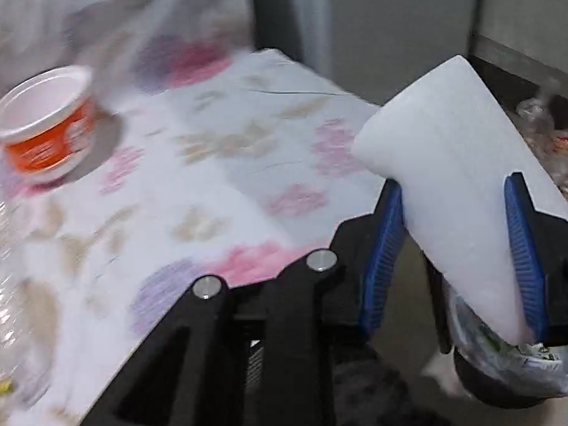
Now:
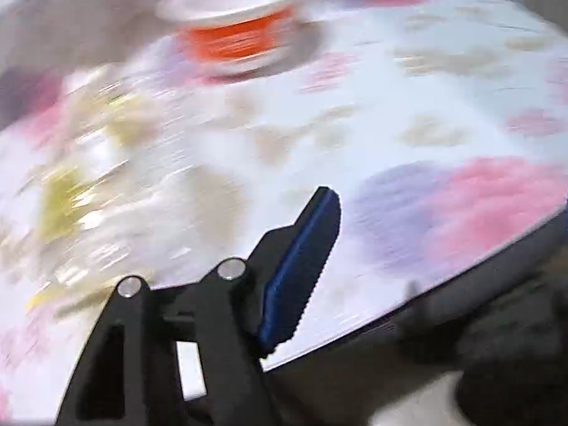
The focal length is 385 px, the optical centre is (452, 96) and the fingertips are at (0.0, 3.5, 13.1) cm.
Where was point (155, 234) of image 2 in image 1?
[6, 344]
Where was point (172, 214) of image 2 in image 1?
[14, 324]
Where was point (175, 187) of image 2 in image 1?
[13, 299]
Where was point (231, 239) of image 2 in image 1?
[54, 344]
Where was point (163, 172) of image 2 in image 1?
[4, 285]
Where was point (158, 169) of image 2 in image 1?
[1, 283]
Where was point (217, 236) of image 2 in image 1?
[46, 341]
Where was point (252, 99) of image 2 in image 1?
[61, 206]
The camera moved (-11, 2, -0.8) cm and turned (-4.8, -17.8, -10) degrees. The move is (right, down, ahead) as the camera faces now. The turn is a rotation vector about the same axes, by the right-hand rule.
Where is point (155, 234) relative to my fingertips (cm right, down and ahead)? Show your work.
Match in image 1: (6, 344)
Lens distortion: too large to triangulate
Depth by eye: about 19.0 cm
Right of the camera: about -20.2 cm
Down from the camera: about 9.4 cm
Offset = (right, down, depth) - fingertips = (-20.2, 9.4, 19.0) - (0.0, 3.5, 13.1) = (-20.2, 5.9, 5.9) cm
Between the fingers? no
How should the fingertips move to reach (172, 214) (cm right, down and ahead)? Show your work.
Match in image 1: (14, 324)
Lens distortion: too large to triangulate
Depth by eye: about 20.6 cm
Right of the camera: about -19.6 cm
Down from the camera: about 8.2 cm
Offset = (right, down, depth) - fingertips = (-19.6, 8.2, 20.6) - (0.0, 3.5, 13.1) = (-19.6, 4.7, 7.5) cm
Between the fingers? no
